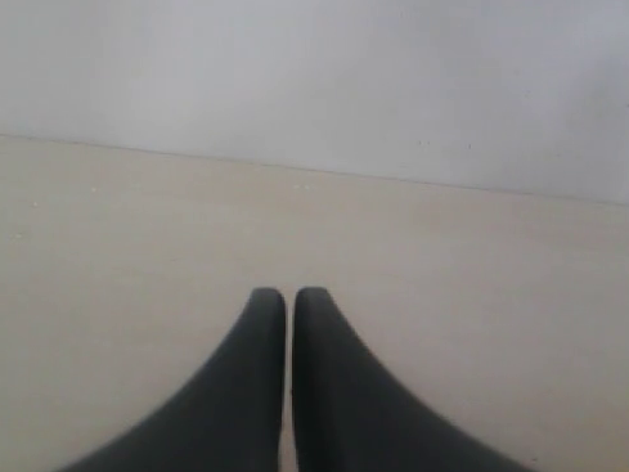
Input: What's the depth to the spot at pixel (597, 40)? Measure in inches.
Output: 23.8
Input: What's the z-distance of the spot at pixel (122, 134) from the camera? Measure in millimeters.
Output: 704
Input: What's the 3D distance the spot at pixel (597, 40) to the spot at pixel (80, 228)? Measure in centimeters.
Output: 50.9
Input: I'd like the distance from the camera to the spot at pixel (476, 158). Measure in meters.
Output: 0.687
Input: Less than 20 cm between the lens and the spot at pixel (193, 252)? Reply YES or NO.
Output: NO.
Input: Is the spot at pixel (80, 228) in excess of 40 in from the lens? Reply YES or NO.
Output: NO.
